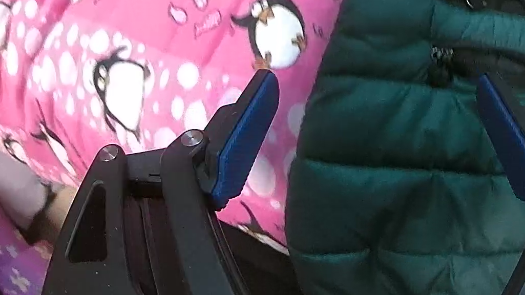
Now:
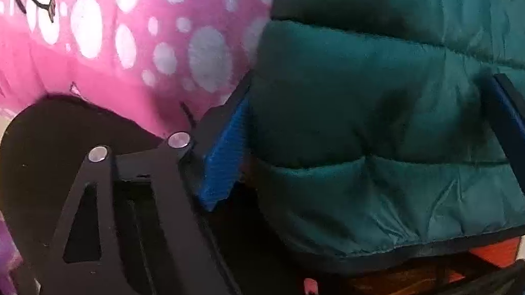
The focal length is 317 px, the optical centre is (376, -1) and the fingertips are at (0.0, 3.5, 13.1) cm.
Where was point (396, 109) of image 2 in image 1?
[391, 216]
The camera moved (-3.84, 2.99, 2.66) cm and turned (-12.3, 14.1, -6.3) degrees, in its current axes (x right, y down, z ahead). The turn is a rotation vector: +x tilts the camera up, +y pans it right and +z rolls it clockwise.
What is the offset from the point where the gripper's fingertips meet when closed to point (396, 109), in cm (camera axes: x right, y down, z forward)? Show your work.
Match in image 1: (391, 216)
Lens distortion: significant, but it mostly cancels in the depth
Corrected for the turn = (391, 216) rotated by (12.3, -14.1, 6.3) degrees = (296, 128)
Shift in x = 296 − 396 = -100 px
Pixels from centre = 296 − 376 = -80 px
Depth = (focal length × move right − pixels from centre × move ahead) ÷ shift = (317 × (-3.84) − (-80) × 2.66) ÷ (-100) = (-1217.28 − (-212.8)) ÷ (-100) = -1004.48 ÷ (-100) = 10.0 cm
Right of the camera ≈ 0.7 cm
Down from the camera ≈ 3.7 cm
Offset = (right, down, depth) − fingertips = (0.7, 3.7, 10.0) − (0.0, 3.5, 13.1) = (0.7, 0.2, -3.1) cm
Between the fingers? maybe
